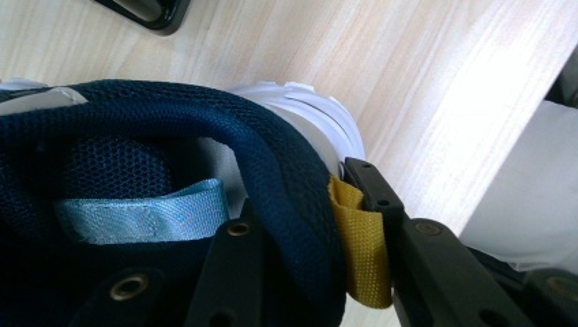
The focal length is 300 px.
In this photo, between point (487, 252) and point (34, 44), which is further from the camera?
point (487, 252)

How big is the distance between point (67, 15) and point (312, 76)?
160 millimetres

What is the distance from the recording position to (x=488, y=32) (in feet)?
0.630

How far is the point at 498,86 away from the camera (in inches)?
7.82

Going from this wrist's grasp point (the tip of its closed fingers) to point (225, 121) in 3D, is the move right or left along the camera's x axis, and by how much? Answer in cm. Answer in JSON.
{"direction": "left", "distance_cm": 2.9}

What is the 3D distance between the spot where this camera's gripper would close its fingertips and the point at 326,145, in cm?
3.9

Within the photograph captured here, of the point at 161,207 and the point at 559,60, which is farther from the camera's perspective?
the point at 559,60

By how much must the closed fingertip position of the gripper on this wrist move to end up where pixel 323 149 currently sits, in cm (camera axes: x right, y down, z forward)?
(0.7, -1.3, 3.3)

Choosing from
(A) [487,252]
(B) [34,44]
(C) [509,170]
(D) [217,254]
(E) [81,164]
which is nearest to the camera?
(D) [217,254]

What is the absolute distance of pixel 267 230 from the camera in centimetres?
7.5

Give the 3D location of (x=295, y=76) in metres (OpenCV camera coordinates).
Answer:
(0.005, -0.057, 0.195)

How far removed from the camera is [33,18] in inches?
7.25

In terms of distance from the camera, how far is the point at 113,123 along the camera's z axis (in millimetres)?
86

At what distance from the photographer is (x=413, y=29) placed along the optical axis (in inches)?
7.52

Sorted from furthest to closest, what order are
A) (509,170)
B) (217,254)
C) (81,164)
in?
(509,170)
(81,164)
(217,254)

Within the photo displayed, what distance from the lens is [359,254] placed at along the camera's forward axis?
7.3 centimetres

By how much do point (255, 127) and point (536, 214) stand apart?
1.075ft

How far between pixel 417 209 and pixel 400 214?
0.500 ft

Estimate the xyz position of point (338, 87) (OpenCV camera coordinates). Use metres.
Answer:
(0.034, -0.050, 0.197)

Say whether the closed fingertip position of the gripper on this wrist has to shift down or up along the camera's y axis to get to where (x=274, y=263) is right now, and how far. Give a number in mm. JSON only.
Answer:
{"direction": "down", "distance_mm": 18}

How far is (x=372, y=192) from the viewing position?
85 millimetres

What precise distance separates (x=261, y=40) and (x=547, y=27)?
188 mm

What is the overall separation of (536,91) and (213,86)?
0.219m

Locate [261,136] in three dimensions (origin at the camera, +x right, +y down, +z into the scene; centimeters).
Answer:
(-0.8, -0.7, 8.5)

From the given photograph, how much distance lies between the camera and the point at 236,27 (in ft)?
0.618

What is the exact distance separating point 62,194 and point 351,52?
6.79 inches

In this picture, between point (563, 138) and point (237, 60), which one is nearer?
point (237, 60)
